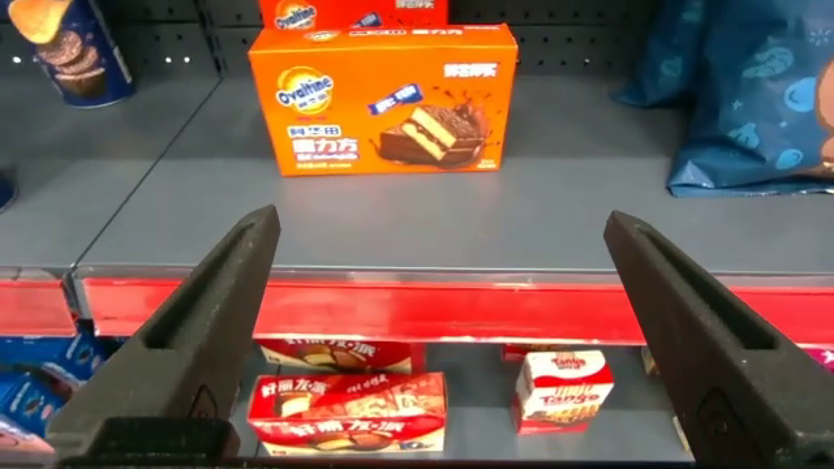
> How wide is the orange box at pixel (386, 98), for grasping purposes (centimetres)? Use a full sentence.
Width-wise, the orange box at pixel (386, 98) comes in at 9.8 cm.
> What depth does the camera see the orange box at pixel (386, 98) at (centimetres)? Use a full sentence.
The z-distance from the camera to the orange box at pixel (386, 98) is 28.4 cm.
> What's the depth of the can at pixel (61, 26) in this frame (centimetres)? Use a full sentence.
The can at pixel (61, 26) lies at roughly 36.8 cm from the camera.
> How long is it, the orange box at pixel (386, 98) (centimetres)? Use a full sentence.
At its longest, the orange box at pixel (386, 98) measures roughly 16.7 cm.
> Give me the range from the camera to the grey shelf board at pixel (514, 219). Measure in centimetres. Use a full sentence.
The estimated depth of the grey shelf board at pixel (514, 219) from the camera is 28.8 cm.
